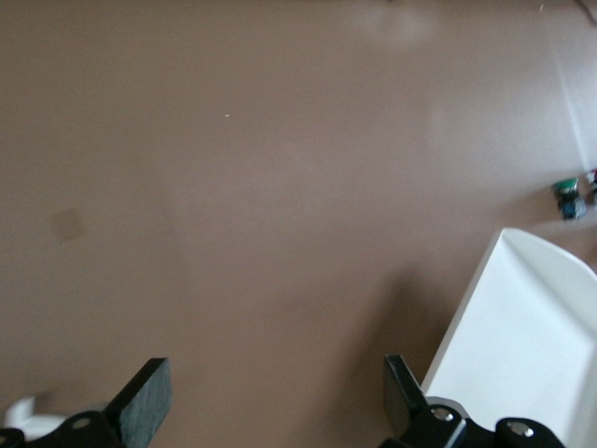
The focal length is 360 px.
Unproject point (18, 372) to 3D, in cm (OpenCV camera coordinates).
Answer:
(-26.6, 13.6, 33.7)

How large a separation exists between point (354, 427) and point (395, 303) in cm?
17.5

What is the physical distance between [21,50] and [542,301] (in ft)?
2.135

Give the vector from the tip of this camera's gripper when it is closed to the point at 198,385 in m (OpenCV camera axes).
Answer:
(-0.105, 0.113, 0.238)

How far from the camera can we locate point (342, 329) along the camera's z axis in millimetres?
486

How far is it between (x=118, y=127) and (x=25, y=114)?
3.33 inches

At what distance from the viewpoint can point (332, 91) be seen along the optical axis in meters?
0.524

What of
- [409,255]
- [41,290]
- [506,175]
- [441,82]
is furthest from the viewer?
[506,175]

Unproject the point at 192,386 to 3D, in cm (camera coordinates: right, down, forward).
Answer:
(-12.1, 17.6, 39.9)

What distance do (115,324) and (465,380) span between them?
37.2 cm

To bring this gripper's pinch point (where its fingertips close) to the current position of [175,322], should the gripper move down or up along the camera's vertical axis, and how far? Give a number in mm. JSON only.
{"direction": "down", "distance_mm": 43}

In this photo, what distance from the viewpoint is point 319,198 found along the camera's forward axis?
0.495 metres

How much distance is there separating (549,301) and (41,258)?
581mm

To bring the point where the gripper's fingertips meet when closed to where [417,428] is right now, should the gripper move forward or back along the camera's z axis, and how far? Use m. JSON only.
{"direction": "back", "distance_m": 0.065}

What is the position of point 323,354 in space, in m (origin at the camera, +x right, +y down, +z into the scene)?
(0.028, 0.164, 0.470)

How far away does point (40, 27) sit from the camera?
14.84 inches

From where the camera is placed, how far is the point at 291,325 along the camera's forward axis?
0.456 meters

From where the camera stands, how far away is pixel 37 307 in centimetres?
34.9

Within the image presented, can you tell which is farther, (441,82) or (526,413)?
(441,82)

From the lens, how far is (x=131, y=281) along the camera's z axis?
386 mm

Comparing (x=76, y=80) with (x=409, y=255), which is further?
(x=409, y=255)

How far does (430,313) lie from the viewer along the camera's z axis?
1.808 ft

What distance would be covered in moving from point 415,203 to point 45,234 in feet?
1.588

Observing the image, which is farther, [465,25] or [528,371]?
[465,25]

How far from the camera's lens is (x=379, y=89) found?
1.841 ft

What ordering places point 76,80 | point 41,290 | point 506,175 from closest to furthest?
point 41,290, point 76,80, point 506,175

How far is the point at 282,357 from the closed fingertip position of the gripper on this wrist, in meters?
0.299
